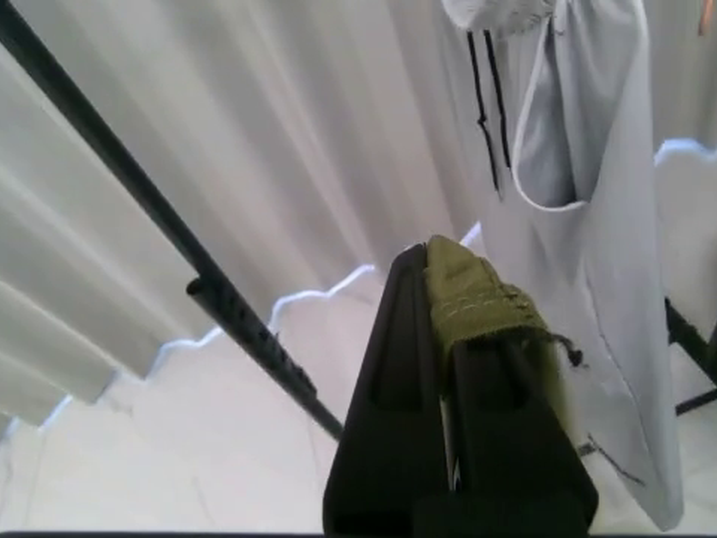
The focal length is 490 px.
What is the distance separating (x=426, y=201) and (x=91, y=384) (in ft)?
3.523

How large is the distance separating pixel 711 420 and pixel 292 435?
2.969 ft

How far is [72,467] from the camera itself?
4.374ft

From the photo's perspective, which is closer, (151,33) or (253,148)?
(151,33)

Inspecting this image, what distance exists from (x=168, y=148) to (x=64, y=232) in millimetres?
311

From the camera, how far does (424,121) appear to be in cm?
110.4

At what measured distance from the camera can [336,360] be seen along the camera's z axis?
127.3cm

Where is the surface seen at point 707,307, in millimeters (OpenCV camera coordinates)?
(787, 86, 1035)

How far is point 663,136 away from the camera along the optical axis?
4.314ft

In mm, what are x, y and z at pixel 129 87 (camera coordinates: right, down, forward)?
(-432, -344, 939)

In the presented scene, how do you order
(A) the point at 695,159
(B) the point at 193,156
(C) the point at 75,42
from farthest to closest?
1. (A) the point at 695,159
2. (B) the point at 193,156
3. (C) the point at 75,42

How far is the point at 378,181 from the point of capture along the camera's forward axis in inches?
47.73

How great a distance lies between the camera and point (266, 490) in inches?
43.86

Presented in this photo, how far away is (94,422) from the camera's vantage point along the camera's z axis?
1.407 m

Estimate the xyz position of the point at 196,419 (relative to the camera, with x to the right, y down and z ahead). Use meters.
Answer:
(-0.424, 0.397, 1.302)

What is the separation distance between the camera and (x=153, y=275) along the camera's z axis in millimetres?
1252

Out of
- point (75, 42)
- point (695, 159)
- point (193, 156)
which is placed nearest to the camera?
point (75, 42)

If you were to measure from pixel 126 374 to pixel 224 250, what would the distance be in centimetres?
51.1

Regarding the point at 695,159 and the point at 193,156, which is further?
the point at 695,159

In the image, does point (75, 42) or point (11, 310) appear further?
point (11, 310)

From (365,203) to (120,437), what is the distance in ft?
3.008

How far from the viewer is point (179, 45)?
35.66 inches

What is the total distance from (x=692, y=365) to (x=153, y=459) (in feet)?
4.254
